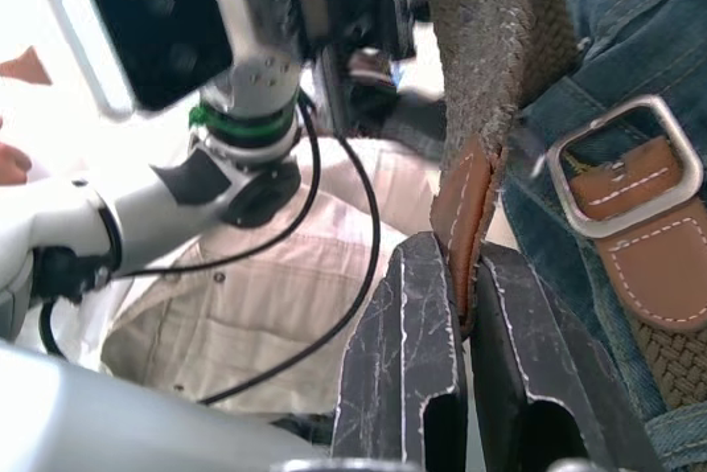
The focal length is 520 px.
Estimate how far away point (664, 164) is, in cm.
15.8
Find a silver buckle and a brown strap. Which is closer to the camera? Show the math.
Silver buckle: at (592, 228), depth ≈ 16.1 cm
Brown strap: at (504, 29), depth ≈ 10.3 cm
Compare the depths: 10.3 < 16.1
Closer to the camera: brown strap
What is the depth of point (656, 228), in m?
0.149
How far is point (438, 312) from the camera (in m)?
0.070
